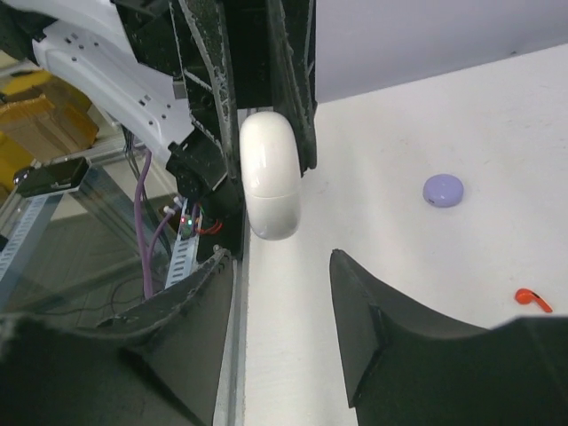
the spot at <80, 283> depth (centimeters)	63.8
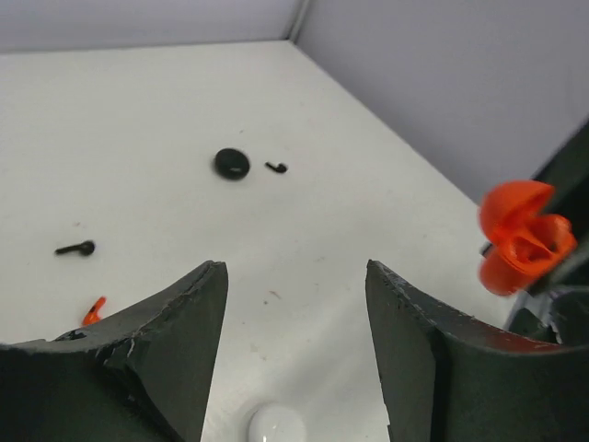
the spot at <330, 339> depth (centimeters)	39.4
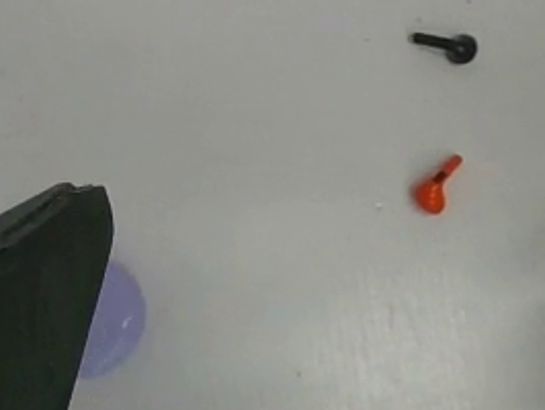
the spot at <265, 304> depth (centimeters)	36.6
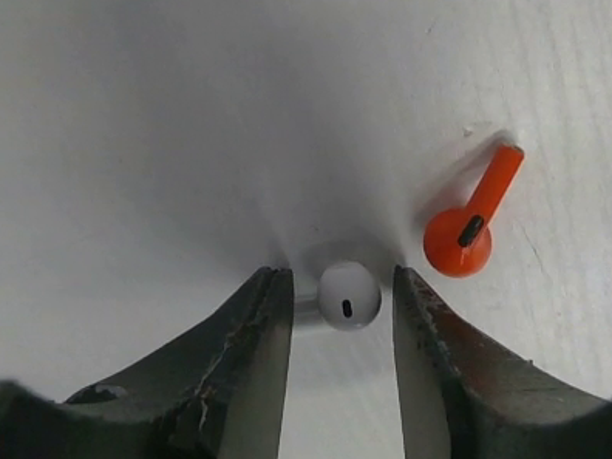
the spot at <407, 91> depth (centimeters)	12.4
